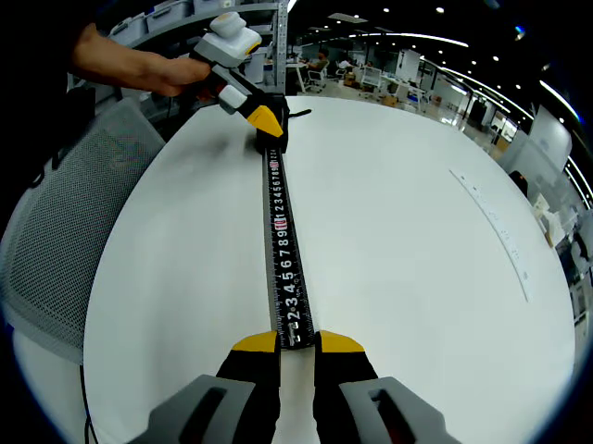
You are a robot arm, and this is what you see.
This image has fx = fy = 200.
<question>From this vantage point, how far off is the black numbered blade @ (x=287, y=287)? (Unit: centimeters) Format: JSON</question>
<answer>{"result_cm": 13.4}</answer>
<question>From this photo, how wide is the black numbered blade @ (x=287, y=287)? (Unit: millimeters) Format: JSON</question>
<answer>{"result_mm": 25}</answer>
